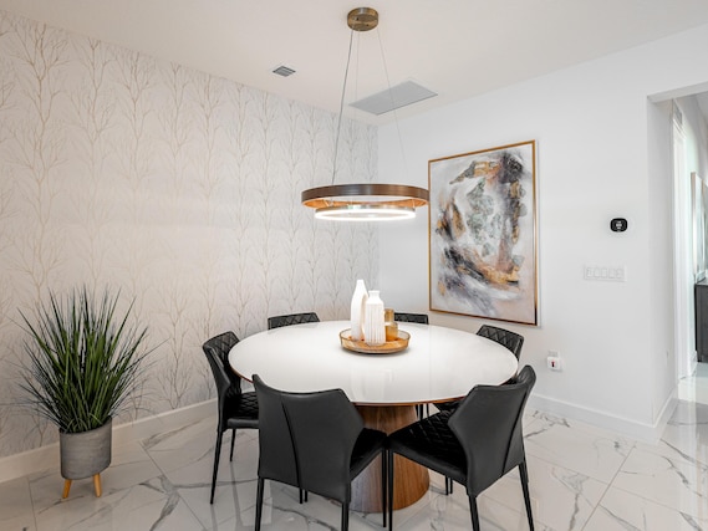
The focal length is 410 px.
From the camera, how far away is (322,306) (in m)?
4.02

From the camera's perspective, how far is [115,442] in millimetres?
2733

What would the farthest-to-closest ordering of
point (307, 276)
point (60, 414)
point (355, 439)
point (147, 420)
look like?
point (307, 276), point (147, 420), point (60, 414), point (355, 439)

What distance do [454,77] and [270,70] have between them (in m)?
1.44

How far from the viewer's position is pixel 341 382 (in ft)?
5.98

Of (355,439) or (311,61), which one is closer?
(355,439)

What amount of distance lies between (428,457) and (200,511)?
121 cm

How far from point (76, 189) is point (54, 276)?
1.84ft

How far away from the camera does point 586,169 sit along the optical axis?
3042 millimetres

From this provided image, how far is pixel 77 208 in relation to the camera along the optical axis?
2.56m

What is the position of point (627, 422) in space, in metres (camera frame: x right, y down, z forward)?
(1.91, 1.10, 2.89)

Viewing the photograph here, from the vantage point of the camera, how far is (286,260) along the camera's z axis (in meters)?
3.71

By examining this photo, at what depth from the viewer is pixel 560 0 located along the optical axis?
88.9 inches

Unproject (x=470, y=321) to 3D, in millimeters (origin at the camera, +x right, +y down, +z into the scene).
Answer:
(1070, 513, 3762)

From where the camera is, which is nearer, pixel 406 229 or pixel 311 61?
pixel 311 61

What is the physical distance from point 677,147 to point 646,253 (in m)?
1.54

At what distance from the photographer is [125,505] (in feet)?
6.87

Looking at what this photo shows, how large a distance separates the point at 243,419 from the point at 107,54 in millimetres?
2496

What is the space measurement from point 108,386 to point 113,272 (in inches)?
33.2

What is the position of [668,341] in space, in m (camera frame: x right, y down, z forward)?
(2.54, 0.61, 3.34)

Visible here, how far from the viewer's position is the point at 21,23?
92.5 inches

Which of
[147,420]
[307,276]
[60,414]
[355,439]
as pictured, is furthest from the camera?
[307,276]

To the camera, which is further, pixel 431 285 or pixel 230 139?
pixel 431 285
